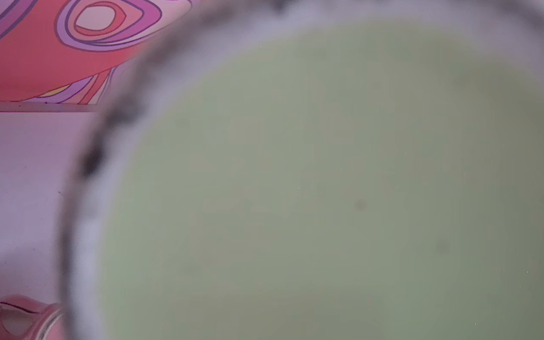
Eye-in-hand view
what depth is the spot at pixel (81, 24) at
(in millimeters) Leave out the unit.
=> 501
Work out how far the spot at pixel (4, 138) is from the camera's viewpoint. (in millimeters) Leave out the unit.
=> 456
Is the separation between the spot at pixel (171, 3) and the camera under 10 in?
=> no
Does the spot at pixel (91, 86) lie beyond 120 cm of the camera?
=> no
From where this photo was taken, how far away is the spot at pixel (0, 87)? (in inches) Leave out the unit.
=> 19
